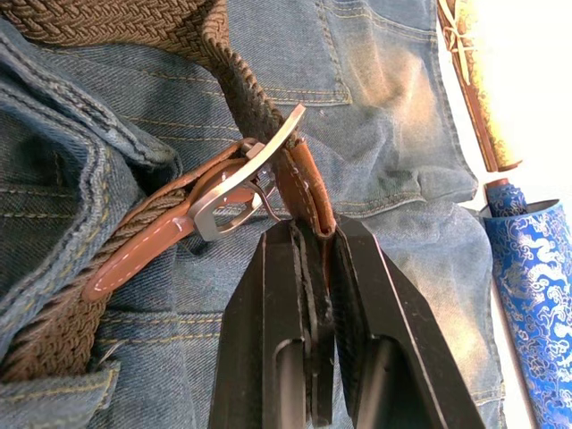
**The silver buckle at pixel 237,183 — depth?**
around 88 mm

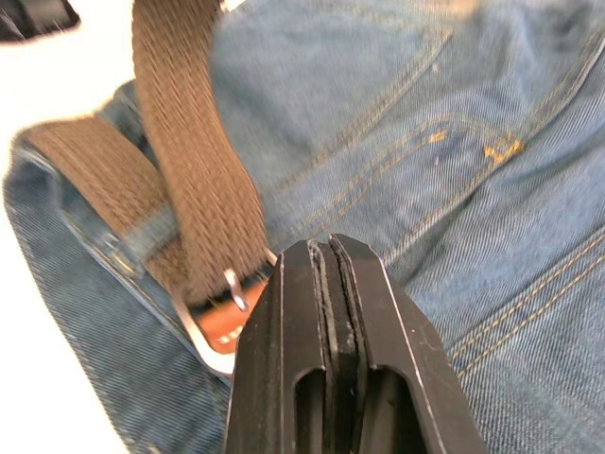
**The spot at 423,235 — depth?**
around 156 mm

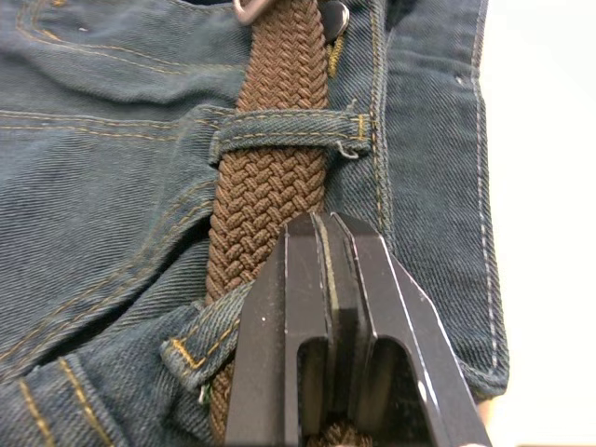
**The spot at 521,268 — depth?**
around 97 mm

